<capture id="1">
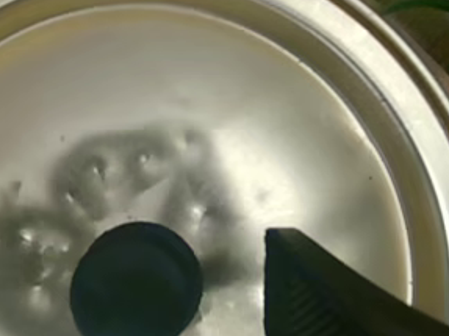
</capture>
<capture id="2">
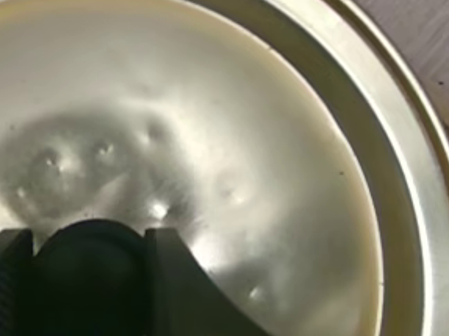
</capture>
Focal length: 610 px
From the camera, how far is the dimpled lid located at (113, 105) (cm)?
14.2
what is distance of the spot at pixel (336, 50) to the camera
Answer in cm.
14.3
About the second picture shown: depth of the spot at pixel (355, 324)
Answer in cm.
15.0
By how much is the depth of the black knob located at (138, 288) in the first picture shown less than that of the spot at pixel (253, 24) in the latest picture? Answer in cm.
2.5
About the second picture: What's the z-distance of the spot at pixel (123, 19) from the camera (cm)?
14.2
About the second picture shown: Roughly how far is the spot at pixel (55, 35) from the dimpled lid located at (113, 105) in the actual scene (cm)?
2.2
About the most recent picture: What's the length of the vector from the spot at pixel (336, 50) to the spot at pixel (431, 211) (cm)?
4.2
